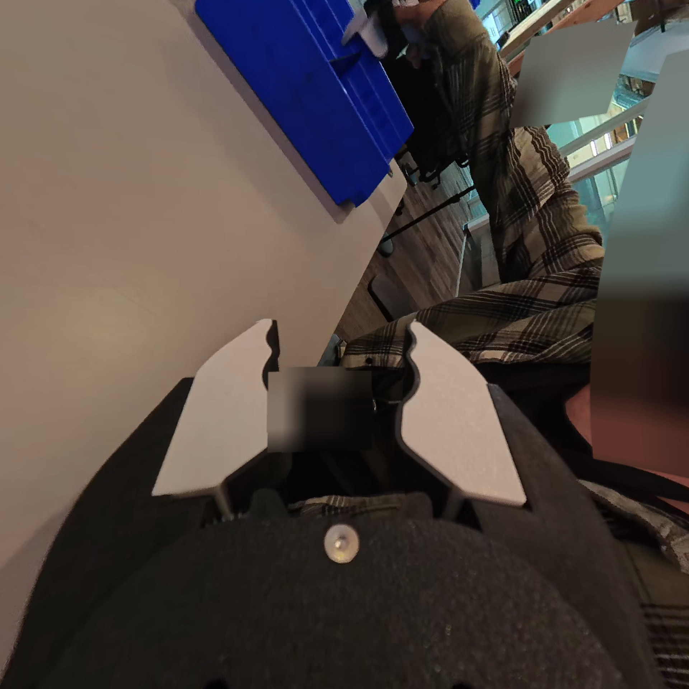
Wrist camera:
The depth of point (83, 173) is 209 mm.
Comparing point (20, 297) and point (298, 16), the more distant object is point (298, 16).
The camera is separated from point (312, 258) by 375 mm.
The z-distance from the camera to point (305, 106) is 359 mm.
Going straight from point (312, 258) to point (486, 280) covers 3687 mm.
Point (83, 173) lies at a distance from point (20, 297) of about 104 mm.
The distance between the lens and point (486, 280) is 3533 mm.
